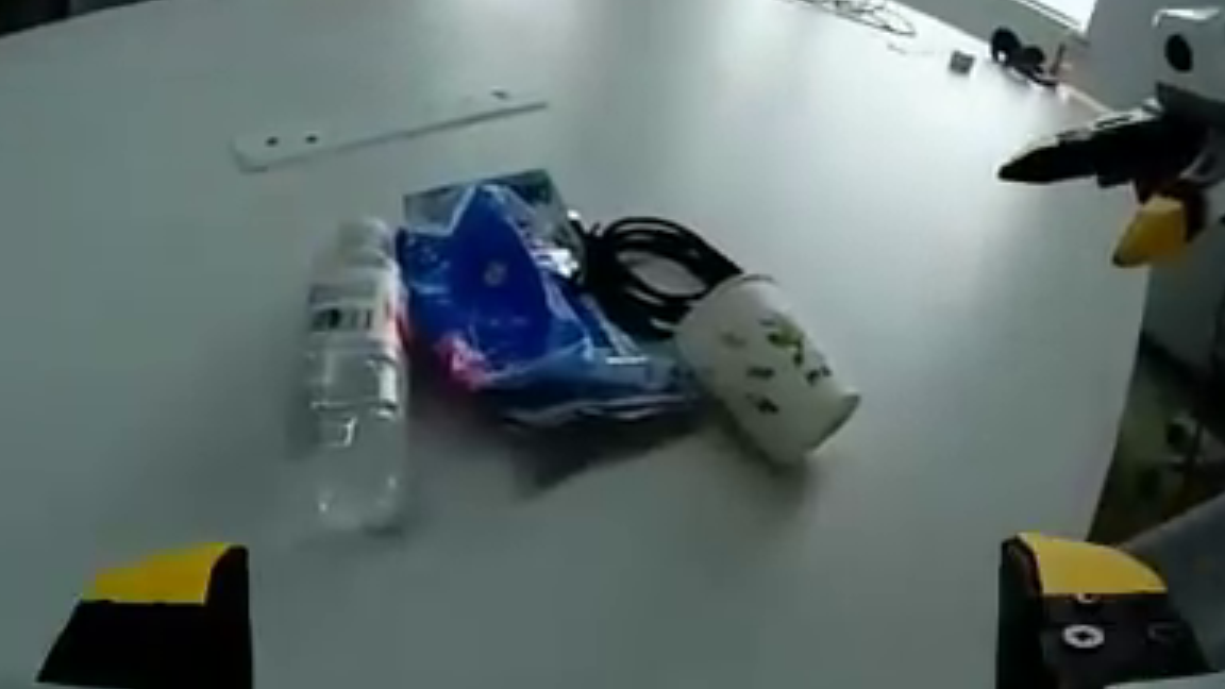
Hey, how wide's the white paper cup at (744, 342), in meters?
0.053 m
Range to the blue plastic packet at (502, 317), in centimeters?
33.6 cm
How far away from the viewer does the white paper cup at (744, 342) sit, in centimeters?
32.1 cm
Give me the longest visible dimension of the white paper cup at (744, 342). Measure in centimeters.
9.2 cm
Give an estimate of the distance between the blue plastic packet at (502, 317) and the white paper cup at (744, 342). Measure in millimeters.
122 mm
